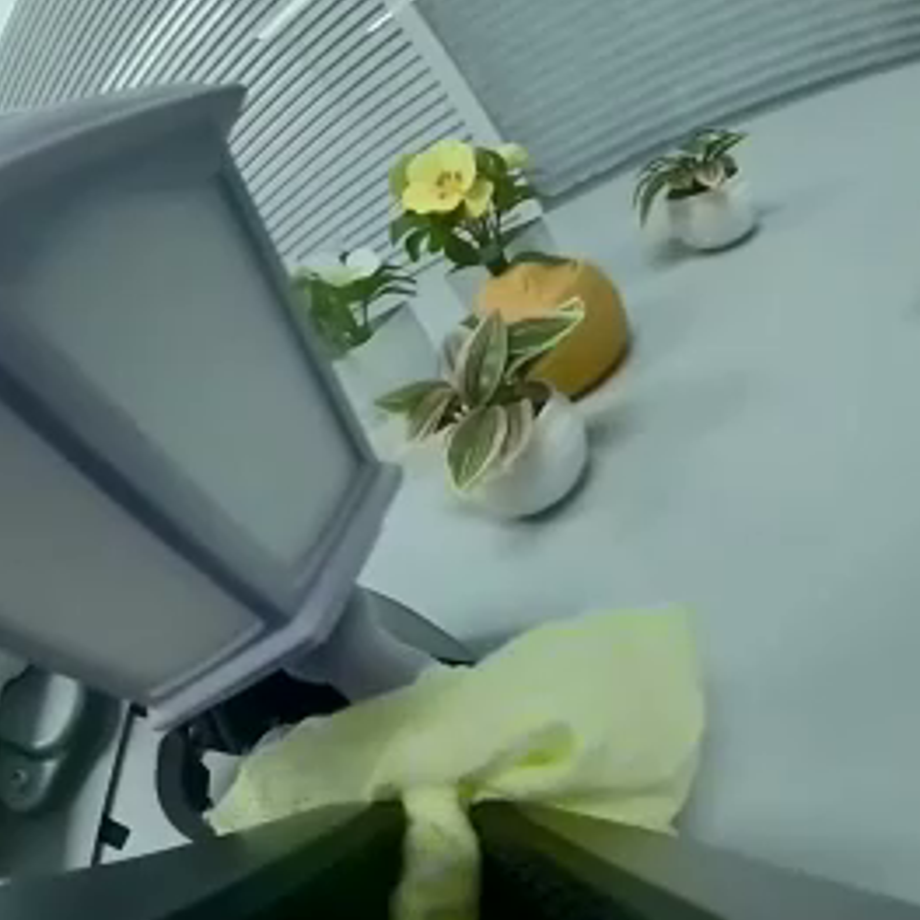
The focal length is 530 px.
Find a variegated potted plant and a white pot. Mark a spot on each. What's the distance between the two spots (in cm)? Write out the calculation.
Variegated potted plant: pixel (508, 432), depth ≈ 18.7 cm
White pot: pixel (711, 218), depth ≈ 28.4 cm
Gap across the image ≈ 22.4 cm
Depth gap = 28.4 - 18.7 = 9.7 cm
Total distance = sqrt(gap across the image^2 + depth gap^2) = sqrt(22.4^2 + 9.7^2) = 24.4 cm
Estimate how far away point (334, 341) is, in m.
0.38
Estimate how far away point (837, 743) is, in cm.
10.7
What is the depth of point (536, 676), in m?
0.12
